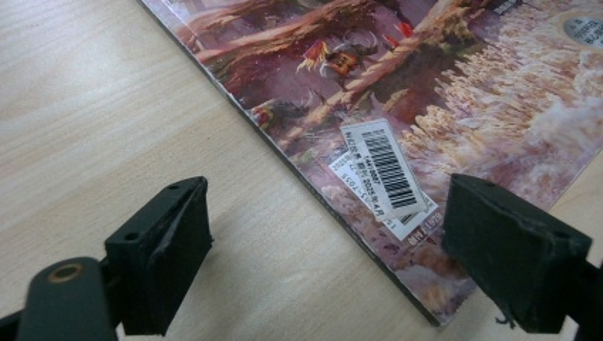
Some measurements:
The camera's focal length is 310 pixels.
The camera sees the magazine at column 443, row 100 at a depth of 0.129 m.
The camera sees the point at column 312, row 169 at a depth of 0.112 m.
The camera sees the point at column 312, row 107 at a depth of 0.125 m.
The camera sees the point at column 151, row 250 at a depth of 0.063 m.
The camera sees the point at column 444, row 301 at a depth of 0.091 m.
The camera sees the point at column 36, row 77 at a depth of 0.138 m.
